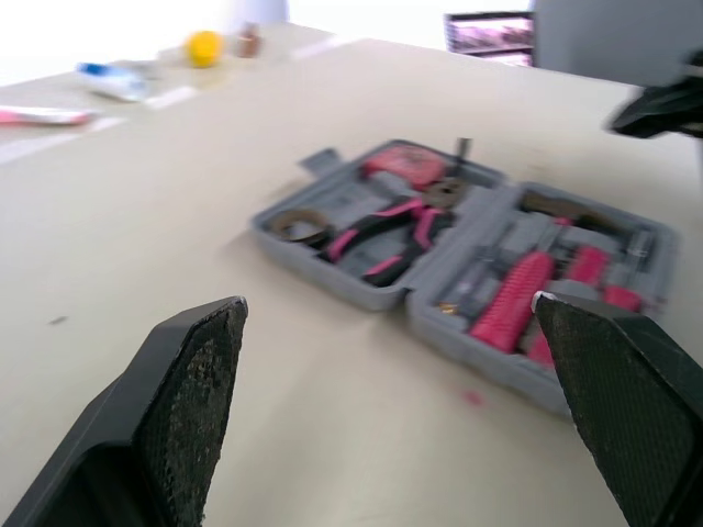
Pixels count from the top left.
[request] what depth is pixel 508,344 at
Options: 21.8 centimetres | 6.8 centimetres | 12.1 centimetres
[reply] 21.8 centimetres
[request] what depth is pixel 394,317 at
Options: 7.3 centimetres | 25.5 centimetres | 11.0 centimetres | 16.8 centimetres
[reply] 25.5 centimetres
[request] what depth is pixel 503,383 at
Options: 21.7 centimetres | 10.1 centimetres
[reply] 21.7 centimetres
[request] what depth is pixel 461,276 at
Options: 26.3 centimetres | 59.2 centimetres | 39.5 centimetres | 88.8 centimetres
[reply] 26.3 centimetres
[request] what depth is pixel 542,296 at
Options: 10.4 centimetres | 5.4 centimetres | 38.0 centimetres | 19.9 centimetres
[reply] 10.4 centimetres
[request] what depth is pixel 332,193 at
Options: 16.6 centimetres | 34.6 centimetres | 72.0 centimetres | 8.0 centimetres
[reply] 34.6 centimetres
